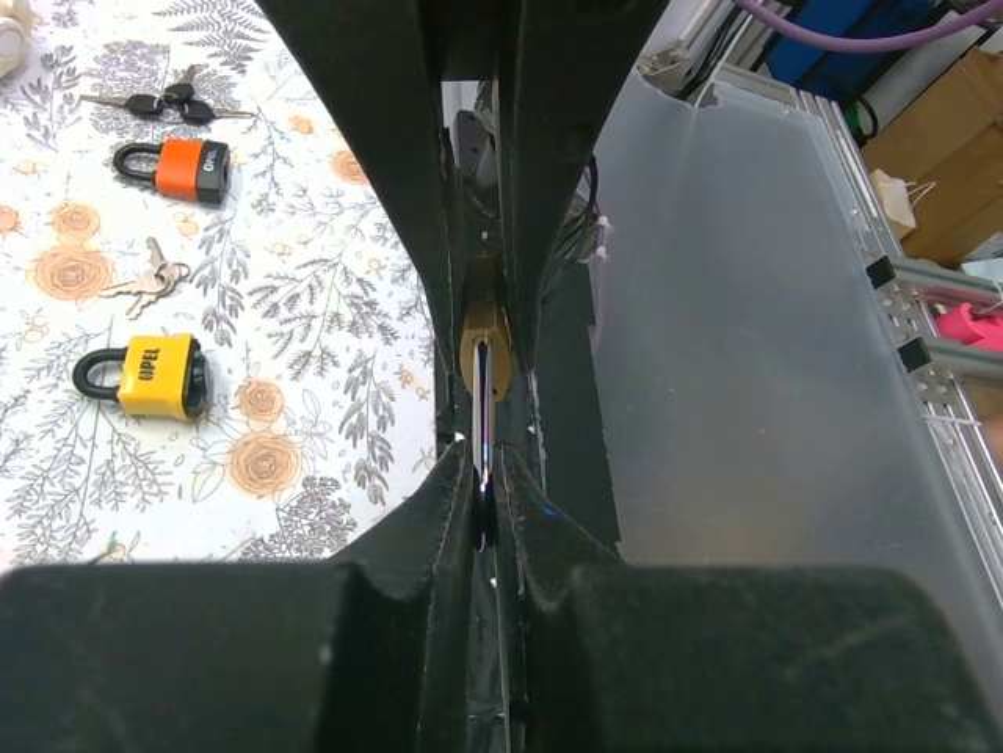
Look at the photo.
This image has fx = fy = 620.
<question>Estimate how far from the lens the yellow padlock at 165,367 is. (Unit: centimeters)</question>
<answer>34.6 cm</answer>
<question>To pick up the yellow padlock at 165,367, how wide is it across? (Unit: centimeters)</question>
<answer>4.6 cm</answer>
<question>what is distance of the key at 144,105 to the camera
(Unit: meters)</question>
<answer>0.449 m</answer>
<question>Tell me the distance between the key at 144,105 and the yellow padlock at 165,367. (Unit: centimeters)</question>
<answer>23.2 cm</answer>
